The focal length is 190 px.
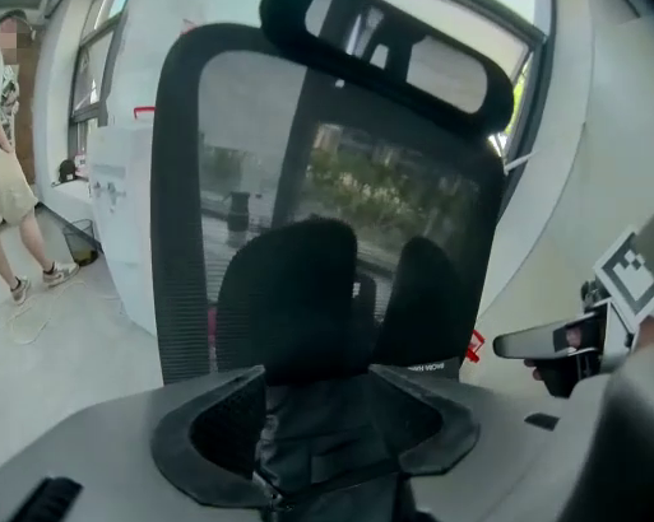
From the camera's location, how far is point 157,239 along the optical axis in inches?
4.02

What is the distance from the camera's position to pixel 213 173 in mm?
109

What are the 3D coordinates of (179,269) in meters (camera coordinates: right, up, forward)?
(-0.096, -0.004, 0.105)

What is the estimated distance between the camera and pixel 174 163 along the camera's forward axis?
103mm

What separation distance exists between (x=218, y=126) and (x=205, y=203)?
5.7cm

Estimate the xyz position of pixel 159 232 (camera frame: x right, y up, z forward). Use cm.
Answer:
(-11.1, 2.2, 10.2)

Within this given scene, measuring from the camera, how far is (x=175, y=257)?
0.105m

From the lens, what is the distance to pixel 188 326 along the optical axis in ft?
0.346

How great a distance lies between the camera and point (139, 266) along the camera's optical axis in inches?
20.17

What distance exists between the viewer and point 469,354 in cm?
44.1

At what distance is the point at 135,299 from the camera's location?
57.4 centimetres

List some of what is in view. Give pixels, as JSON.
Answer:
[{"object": "black bag", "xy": [329, 462]}]

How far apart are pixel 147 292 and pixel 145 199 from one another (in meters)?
0.378
